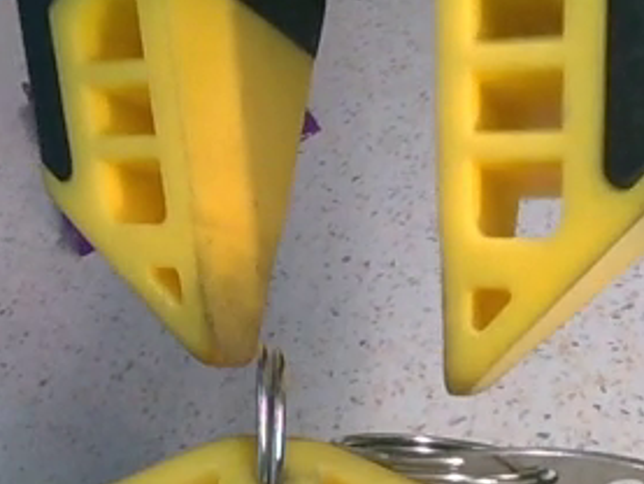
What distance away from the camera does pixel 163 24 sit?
12.1cm

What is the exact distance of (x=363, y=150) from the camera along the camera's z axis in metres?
0.444

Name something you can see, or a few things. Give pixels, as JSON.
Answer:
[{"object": "small wire ring", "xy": [270, 420]}]

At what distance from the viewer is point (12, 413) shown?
1.285 feet

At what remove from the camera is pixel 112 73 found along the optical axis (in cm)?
12.6

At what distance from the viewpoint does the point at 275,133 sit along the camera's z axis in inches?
6.03

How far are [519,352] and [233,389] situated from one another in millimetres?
260

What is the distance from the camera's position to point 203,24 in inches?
5.10

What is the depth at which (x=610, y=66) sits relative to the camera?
101 millimetres

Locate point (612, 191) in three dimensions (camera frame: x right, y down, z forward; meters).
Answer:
(0.033, -0.006, 0.105)

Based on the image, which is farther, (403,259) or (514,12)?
(403,259)

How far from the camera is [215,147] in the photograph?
0.133 m

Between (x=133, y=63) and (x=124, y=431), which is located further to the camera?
(x=124, y=431)

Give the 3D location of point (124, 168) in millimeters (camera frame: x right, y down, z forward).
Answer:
(-29, -11, 132)

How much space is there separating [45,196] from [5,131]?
0.086 meters

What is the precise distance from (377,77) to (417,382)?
0.195 meters

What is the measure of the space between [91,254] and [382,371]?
17.3 centimetres

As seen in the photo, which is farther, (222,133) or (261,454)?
(222,133)
